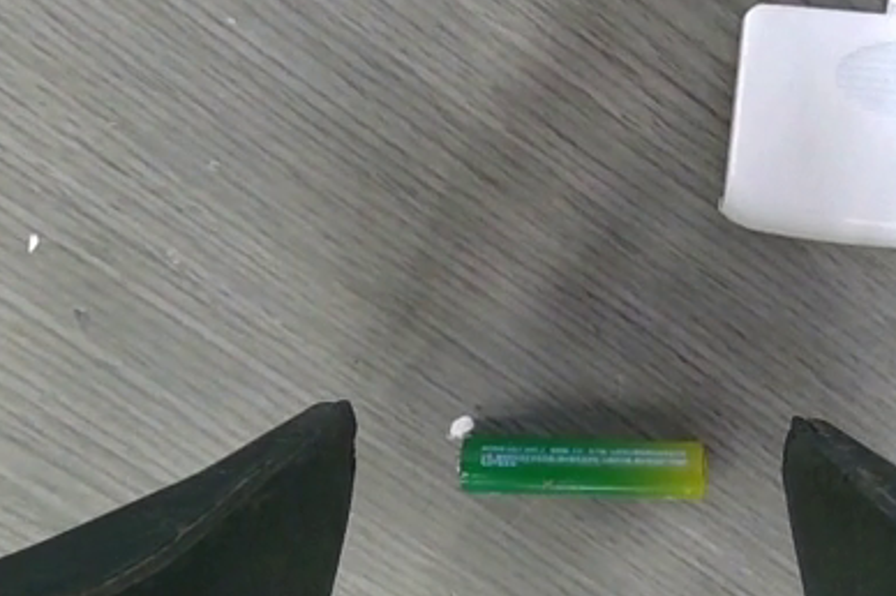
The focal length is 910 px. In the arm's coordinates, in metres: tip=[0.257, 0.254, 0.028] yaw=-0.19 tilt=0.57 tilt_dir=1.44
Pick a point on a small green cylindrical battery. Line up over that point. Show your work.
Small green cylindrical battery: pixel (541, 467)
Where the gripper would land: (570, 398)
Gap right in the image ≈ -0.004 m
Gap up in the image ≈ -0.009 m
Image right, in the arm's axes = (cos(yaw), sin(yaw)) = (cos(-0.19), sin(-0.19)) = (0.982, -0.189)
Image up, in the arm's axes = (-sin(yaw), cos(yaw)) = (0.189, 0.982)
Move = gap right · image right + gap up · image up = -0.004 · (0.982, -0.189) + (-0.009) · (0.189, 0.982) = (-0.006, -0.008) m
New position = tip + move = (0.257, 0.254) + (-0.006, -0.008) = (0.251, 0.246) m
Distance to move = √((-0.006)² + (-0.008)²) = 0.010 m
Lined up before the move (within 0.02 m)? 0.010 < 0.02, so yes
